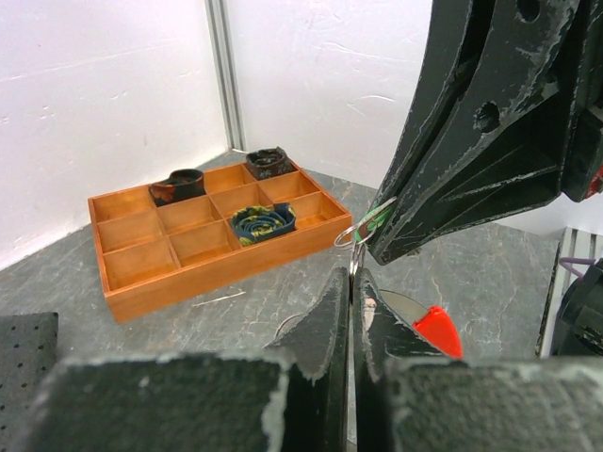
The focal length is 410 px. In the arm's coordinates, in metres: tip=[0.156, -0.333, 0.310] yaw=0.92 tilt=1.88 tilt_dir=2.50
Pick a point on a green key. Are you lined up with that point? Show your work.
Green key: at (379, 216)
Going straight down, the gripper lands: below the picture
Offset right in the picture ≈ 0.010 m
Offset up in the picture ≈ 0.023 m
Picture right, in the arm's axes = (cos(yaw), sin(yaw)) = (cos(0.92), sin(0.92)) = (0.606, 0.796)
Picture up, in the arm's axes = (-sin(yaw), cos(yaw)) = (-0.796, 0.606)
Move = offset right · picture right + offset up · picture up = 0.010 · (0.606, 0.796) + 0.023 · (-0.796, 0.606) = (-0.012, 0.022) m
Goal = tip + move = (0.156, -0.333) + (-0.012, 0.022) = (0.144, -0.311) m
Length of the move = √((-0.012)² + 0.022²) = 0.025 m
Lined up (within 0.02 m)? 0.025 ≥ 0.02, so no
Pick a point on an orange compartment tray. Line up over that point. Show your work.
Orange compartment tray: at (199, 267)
Going straight down, the gripper lands: below the picture
Offset right in the picture ≈ -0.199 m
Offset up in the picture ≈ 0.300 m
Picture right, in the arm's axes = (cos(yaw), sin(yaw)) = (cos(0.92), sin(0.92)) = (0.606, 0.796)
Picture up, in the arm's axes = (-sin(yaw), cos(yaw)) = (-0.796, 0.606)
Move = offset right · picture right + offset up · picture up = -0.199 · (0.606, 0.796) + 0.300 · (-0.796, 0.606) = (-0.359, 0.023) m
Goal = tip + move = (0.156, -0.333) + (-0.359, 0.023) = (-0.203, -0.310) m
Length of the move = √((-0.359)² + 0.023²) = 0.360 m
Lined up already (within 0.02 m)? 0.360 ≥ 0.02, so no
